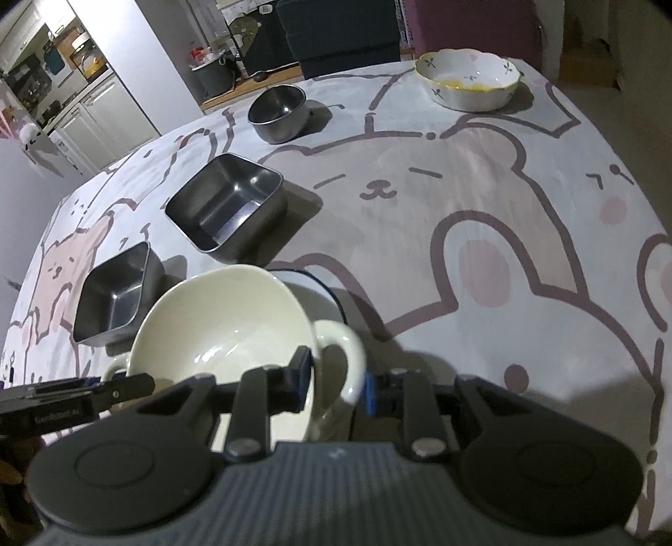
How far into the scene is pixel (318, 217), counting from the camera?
11.9 in
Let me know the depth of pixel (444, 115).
13.2 in
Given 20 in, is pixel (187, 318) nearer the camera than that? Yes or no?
Yes
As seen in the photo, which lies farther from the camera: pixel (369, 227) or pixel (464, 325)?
Pixel (369, 227)
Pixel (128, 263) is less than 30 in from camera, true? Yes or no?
Yes
